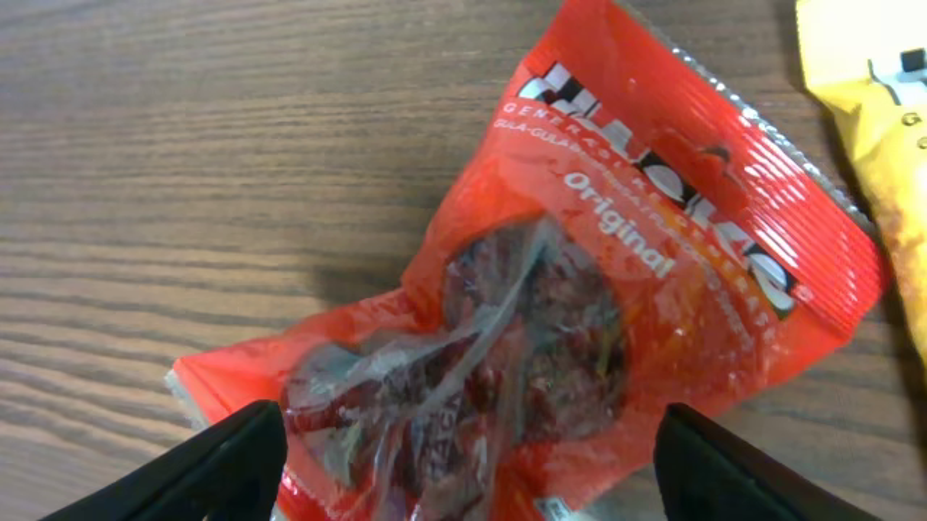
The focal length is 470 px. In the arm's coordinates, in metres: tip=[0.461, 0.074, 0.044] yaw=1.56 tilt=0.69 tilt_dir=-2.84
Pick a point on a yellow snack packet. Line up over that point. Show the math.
Yellow snack packet: at (863, 38)
Where the gripper would land: (469, 423)
Error right in the picture ≈ 0.098 m
Error up in the picture ≈ 0.095 m
Picture right, in the arm's axes = (cos(yaw), sin(yaw)) = (cos(1.56), sin(1.56)) = (0.011, 1.000)
Picture up, in the arm's axes = (-sin(yaw), cos(yaw)) = (-1.000, 0.011)
Move = error right * picture right + error up * picture up = 0.098 * (0.011, 1.000) + 0.095 * (-1.000, 0.011) = (-0.094, 0.099) m
Goal = tip + move = (0.461, 0.074) + (-0.094, 0.099) = (0.367, 0.173) m
Distance to move = sqrt((-0.094)^2 + 0.099^2) = 0.137 m
Lined up before moving (within 0.02 m)? 0.137 >= 0.02, so no
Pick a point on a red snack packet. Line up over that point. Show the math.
Red snack packet: at (645, 269)
Where the gripper would land: (469, 423)
Error right in the picture ≈ 0.038 m
Error up in the picture ≈ 0.032 m
Picture right, in the arm's axes = (cos(yaw), sin(yaw)) = (cos(1.56), sin(1.56)) = (0.011, 1.000)
Picture up, in the arm's axes = (-sin(yaw), cos(yaw)) = (-1.000, 0.011)
Move = error right * picture right + error up * picture up = 0.038 * (0.011, 1.000) + 0.032 * (-1.000, 0.011) = (-0.032, 0.038) m
Goal = tip + move = (0.461, 0.074) + (-0.032, 0.038) = (0.429, 0.112) m
Distance to move = sqrt((-0.032)^2 + 0.038^2) = 0.050 m
Lined up before moving (within 0.02 m)? 0.050 >= 0.02, so no
